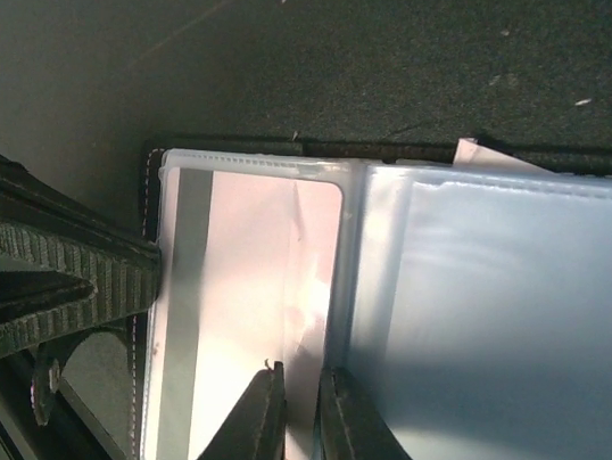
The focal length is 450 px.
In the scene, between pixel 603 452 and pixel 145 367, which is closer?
pixel 603 452

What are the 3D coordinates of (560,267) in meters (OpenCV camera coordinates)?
(0.039, 0.006, 0.070)

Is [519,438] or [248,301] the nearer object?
[519,438]

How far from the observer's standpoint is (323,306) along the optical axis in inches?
3.63

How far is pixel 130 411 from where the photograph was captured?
0.142 meters

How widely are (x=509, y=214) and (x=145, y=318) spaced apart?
0.104m

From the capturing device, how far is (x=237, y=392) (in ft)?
0.351

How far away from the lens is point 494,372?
0.077m

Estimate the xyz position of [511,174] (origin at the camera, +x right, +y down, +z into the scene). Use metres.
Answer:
(0.035, -0.009, 0.077)

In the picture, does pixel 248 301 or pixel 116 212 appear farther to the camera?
pixel 116 212

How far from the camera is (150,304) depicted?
0.385 ft

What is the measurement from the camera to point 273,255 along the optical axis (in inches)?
3.91

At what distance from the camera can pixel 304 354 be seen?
96 millimetres

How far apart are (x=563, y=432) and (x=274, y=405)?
0.047m

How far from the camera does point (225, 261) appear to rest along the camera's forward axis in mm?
108

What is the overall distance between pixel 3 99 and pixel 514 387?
0.215 meters

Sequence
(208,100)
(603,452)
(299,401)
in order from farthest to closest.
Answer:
(208,100)
(299,401)
(603,452)

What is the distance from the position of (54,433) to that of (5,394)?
38 mm

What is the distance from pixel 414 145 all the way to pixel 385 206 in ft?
0.044

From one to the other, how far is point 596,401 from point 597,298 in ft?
0.055

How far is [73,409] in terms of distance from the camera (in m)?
0.175

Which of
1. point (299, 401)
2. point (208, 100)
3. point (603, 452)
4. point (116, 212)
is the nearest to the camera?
point (603, 452)

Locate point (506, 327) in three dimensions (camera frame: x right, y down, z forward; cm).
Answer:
(3.4, 1.6, 7.5)
